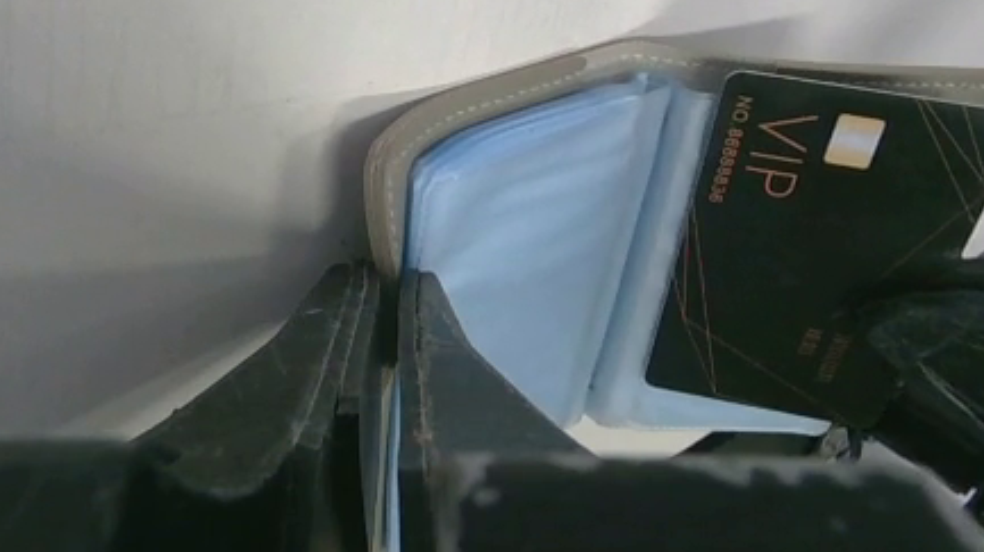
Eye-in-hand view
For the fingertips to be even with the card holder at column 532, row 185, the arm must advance 0.8 in.
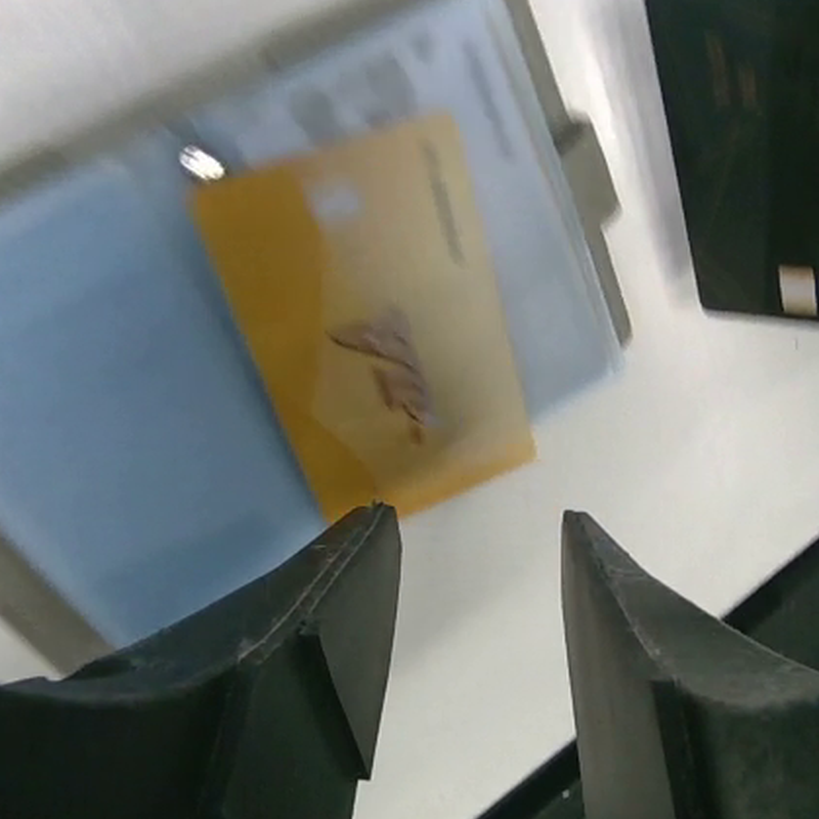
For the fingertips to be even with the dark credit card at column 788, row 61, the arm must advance 2.8 in.
